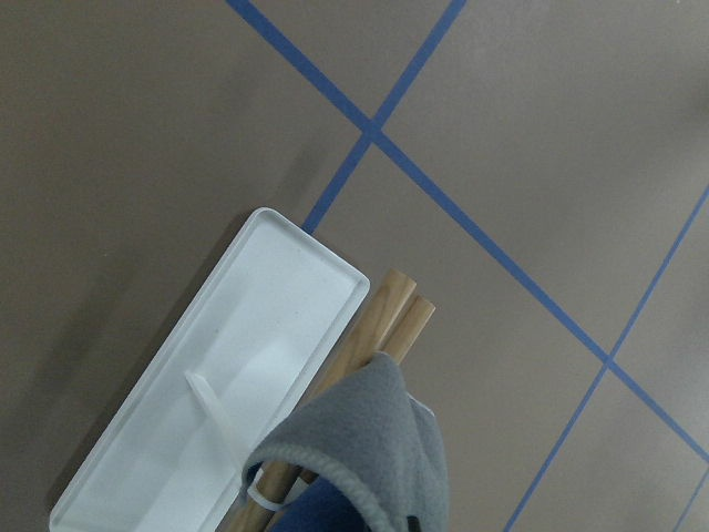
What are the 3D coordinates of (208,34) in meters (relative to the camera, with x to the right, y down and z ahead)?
(-0.084, -0.135, 0.296)

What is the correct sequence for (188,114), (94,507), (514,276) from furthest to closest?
(514,276) → (94,507) → (188,114)

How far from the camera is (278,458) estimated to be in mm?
175

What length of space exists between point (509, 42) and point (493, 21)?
0.022 metres

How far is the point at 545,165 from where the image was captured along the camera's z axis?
1.495 ft

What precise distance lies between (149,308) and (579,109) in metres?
0.395

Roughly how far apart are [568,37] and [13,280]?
0.445 m

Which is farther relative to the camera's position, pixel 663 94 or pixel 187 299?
pixel 663 94

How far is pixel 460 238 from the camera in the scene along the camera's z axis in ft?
1.403

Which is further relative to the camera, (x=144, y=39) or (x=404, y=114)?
(x=404, y=114)

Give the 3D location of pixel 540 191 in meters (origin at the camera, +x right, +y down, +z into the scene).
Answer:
(0.165, -0.070, 0.460)

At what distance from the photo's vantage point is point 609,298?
0.553 metres

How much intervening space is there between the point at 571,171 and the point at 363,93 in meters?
0.229

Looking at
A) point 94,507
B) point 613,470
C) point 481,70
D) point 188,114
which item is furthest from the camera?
point 613,470

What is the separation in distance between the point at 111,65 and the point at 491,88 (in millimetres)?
273

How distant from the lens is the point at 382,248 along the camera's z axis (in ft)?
1.286

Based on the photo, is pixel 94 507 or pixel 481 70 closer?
pixel 94 507

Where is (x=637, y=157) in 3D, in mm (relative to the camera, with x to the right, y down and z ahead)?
(284, -112, 517)

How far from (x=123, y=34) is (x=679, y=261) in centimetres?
61.2

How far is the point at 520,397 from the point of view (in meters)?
0.517

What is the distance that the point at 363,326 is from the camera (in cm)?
24.4

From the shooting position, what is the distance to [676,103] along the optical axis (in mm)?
527

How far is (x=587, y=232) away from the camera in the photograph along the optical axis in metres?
0.507
